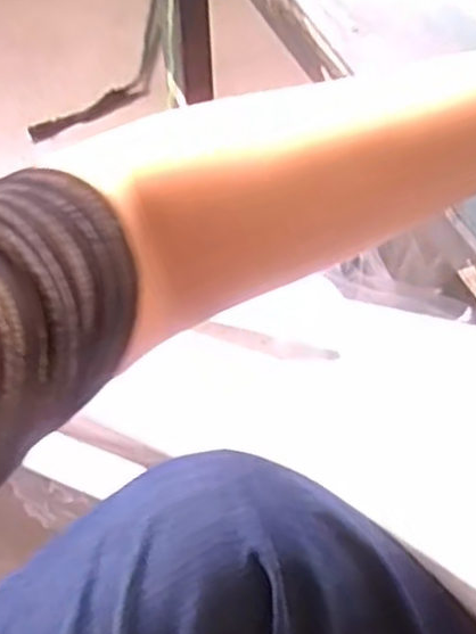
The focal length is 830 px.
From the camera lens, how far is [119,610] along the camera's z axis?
0.41 m

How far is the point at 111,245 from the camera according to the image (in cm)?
28.7

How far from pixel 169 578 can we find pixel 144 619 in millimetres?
22

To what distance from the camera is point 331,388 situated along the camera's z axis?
2.467 feet

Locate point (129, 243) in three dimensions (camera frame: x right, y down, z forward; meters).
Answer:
(-0.038, -0.026, 0.296)

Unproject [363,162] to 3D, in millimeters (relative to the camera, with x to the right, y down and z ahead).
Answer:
(47, -58, 308)

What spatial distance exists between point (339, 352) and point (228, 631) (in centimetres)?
37.6

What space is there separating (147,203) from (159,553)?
0.630ft

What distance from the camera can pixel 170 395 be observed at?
84.4 centimetres

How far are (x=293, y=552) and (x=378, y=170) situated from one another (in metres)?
0.21

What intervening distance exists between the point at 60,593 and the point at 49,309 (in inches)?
8.82

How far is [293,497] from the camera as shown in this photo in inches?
17.63

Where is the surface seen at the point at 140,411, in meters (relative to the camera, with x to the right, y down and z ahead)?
(-0.098, 0.096, 0.853)

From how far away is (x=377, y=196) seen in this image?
321mm

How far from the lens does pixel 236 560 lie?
1.345 ft

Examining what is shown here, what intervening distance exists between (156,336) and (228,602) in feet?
0.49

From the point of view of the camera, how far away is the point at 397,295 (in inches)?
30.46

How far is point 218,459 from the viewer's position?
0.45 metres
